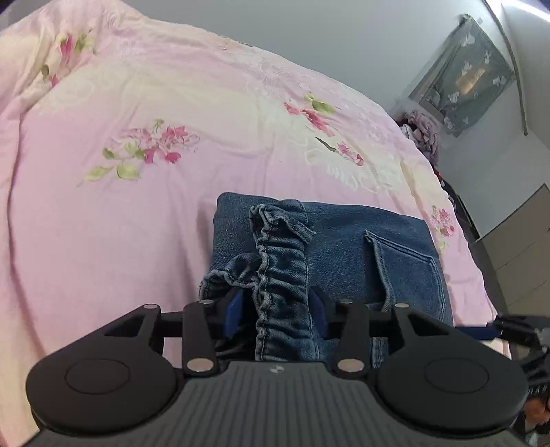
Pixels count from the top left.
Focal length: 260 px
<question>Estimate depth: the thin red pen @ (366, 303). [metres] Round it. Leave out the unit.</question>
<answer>Not visible.</answer>
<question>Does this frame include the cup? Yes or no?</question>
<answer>No.</answer>
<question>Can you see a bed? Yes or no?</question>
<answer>Yes.</answer>
